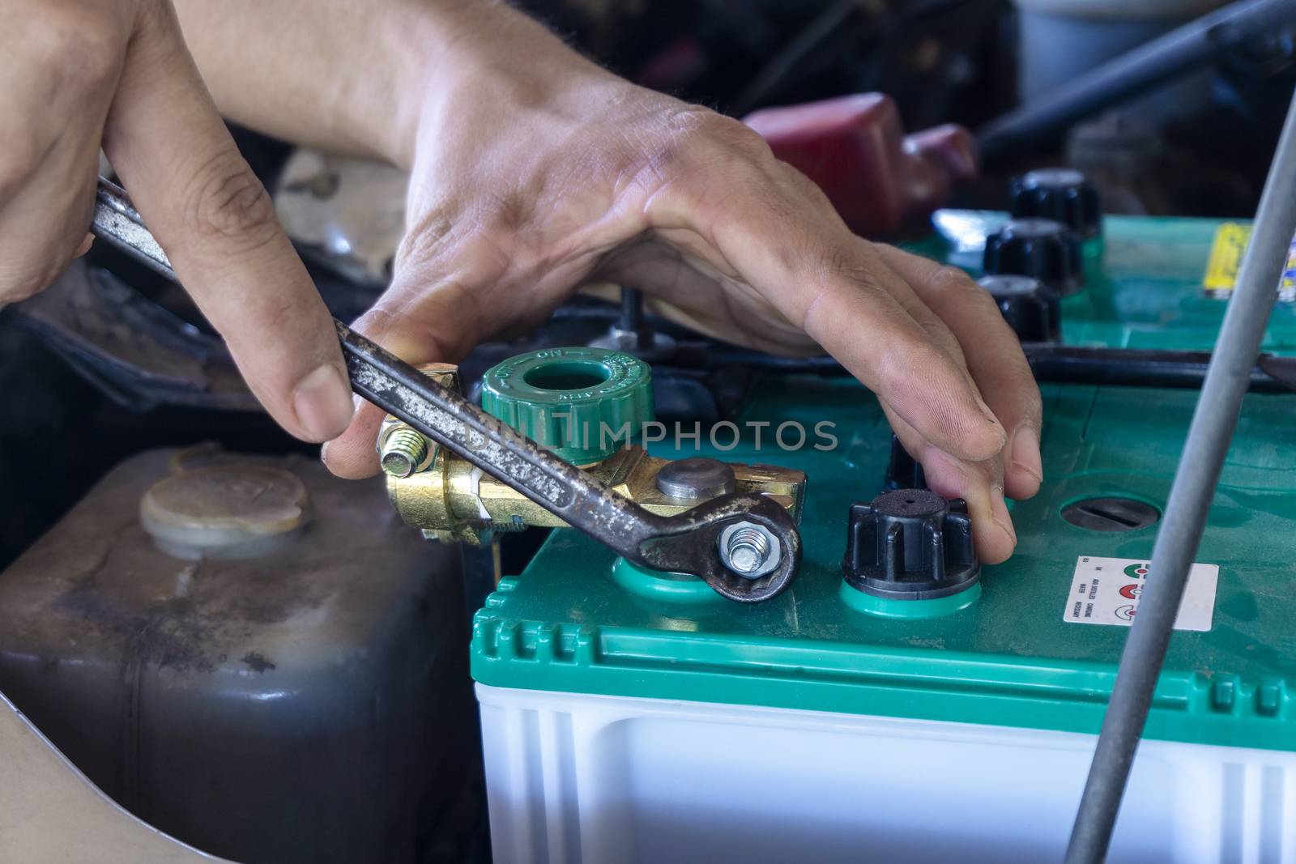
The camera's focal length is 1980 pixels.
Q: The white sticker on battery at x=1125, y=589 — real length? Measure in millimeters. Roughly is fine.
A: 24
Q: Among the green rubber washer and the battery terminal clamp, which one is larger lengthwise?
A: battery terminal clamp
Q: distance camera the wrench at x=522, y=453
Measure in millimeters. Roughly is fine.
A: 311
